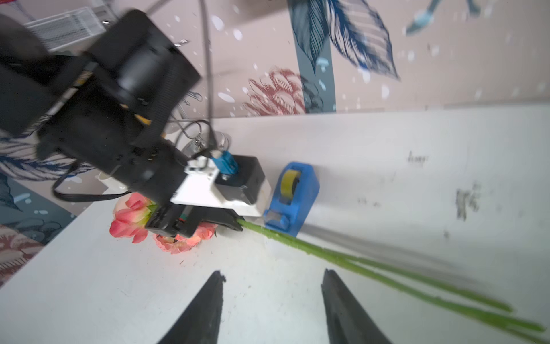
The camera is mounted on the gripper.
Seen from the camera, of the point at [496, 20] and the point at [66, 234] the further one is the point at [66, 234].
In the real scene, the point at [83, 327] and the point at [496, 20] are separated by 32.0 inches, point to point.
The camera sees the point at [83, 327] at a depth of 11.9 inches.
In this photo, of the point at [465, 161] and the point at [209, 170], the one closer to the camera is the point at [209, 170].
